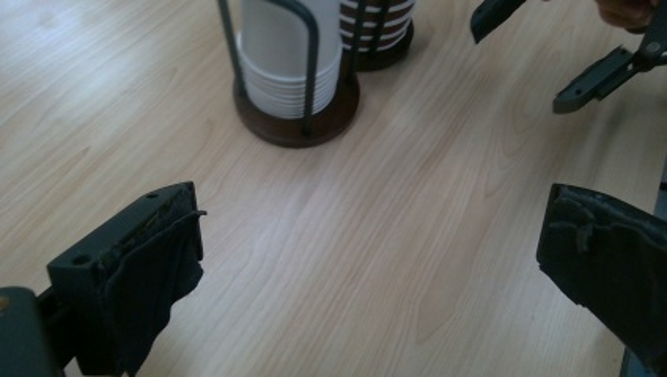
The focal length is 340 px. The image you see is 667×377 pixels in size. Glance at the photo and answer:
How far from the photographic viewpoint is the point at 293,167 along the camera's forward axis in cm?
27.1

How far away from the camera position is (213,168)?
26.4 cm

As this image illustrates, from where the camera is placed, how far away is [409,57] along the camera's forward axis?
13.04 inches

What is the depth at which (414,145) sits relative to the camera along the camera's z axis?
0.290 m

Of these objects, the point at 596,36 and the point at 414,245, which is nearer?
the point at 414,245

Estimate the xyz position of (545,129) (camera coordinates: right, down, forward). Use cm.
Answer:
(19.3, -5.4, 30.9)

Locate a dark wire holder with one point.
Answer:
(294, 131)

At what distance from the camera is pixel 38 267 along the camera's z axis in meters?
0.223

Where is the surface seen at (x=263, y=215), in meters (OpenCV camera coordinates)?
(-0.052, 0.020, 0.252)

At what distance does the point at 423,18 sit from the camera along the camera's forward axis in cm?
35.6

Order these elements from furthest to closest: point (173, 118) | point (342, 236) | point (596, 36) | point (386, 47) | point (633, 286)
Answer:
point (596, 36)
point (386, 47)
point (173, 118)
point (342, 236)
point (633, 286)

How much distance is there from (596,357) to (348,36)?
1.004ft

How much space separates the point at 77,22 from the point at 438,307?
15.53 inches

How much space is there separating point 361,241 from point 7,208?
0.250 meters

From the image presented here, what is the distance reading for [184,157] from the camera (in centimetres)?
26.5

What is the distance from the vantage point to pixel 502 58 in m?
0.342

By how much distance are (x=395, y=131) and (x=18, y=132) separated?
298 millimetres

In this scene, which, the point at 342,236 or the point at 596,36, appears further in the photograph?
the point at 596,36
